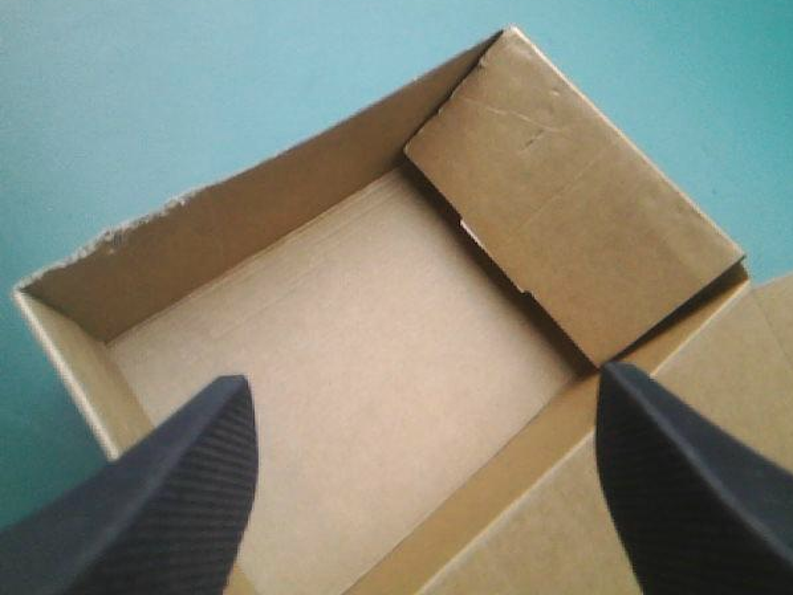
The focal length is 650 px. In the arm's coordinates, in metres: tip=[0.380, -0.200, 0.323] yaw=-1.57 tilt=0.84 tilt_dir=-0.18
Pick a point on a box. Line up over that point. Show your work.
Box: pixel (419, 282)
Spot straight below the gripper: (330, 520)
Offset right in the image ≈ 0.050 m
Offset up in the image ≈ 0.134 m
Image right, in the arm's axes = (cos(yaw), sin(yaw)) = (cos(-1.57), sin(-1.57)) = (0.001, -1.000)
Image up, in the arm's axes = (-sin(yaw), cos(yaw)) = (1.000, 0.001)
Move = offset right × image right + offset up × image up = 0.050 × (0.001, -1.000) + 0.134 × (1.000, 0.001) = (0.134, -0.050) m
Target = tip + move = (0.380, -0.200) + (0.134, -0.050) = (0.514, -0.250) m
Distance to move = √(0.134² + (-0.050)²) = 0.143 m
Lined up to begin with (within 0.02 m)? 0.143 ≥ 0.02, so no
